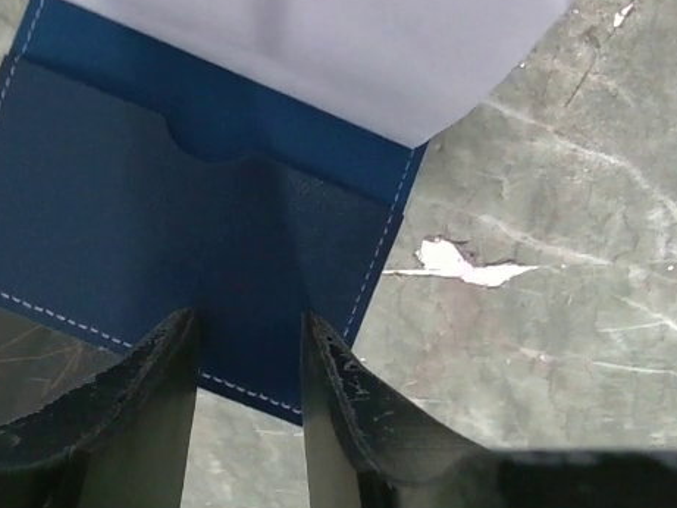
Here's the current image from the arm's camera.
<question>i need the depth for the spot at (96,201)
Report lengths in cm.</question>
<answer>14.4 centimetres</answer>
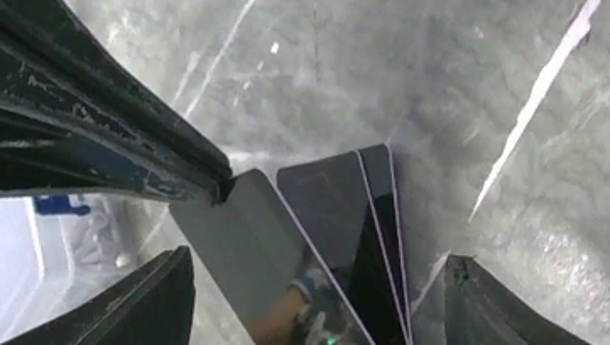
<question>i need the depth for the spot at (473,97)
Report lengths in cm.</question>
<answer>18.7 centimetres</answer>
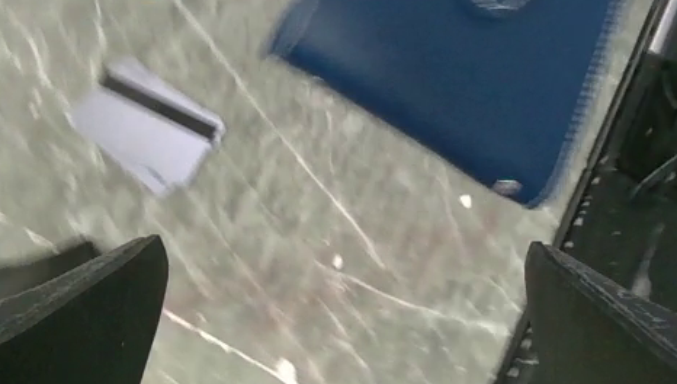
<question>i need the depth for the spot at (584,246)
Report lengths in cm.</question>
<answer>46.8 centimetres</answer>
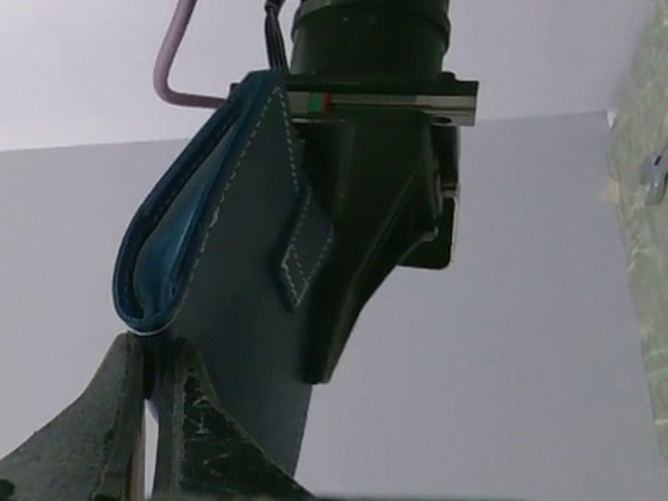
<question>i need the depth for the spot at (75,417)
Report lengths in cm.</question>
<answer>9.5 centimetres</answer>
